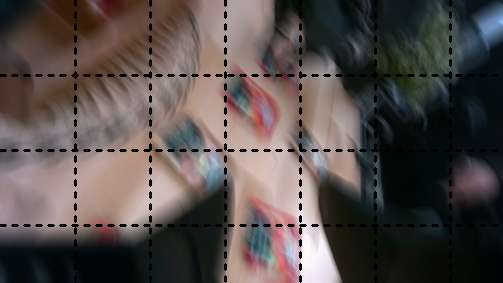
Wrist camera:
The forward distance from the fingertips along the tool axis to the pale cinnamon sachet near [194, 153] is 13.9 centimeters.
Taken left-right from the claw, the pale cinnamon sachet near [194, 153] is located 6.9 centimeters to the left.
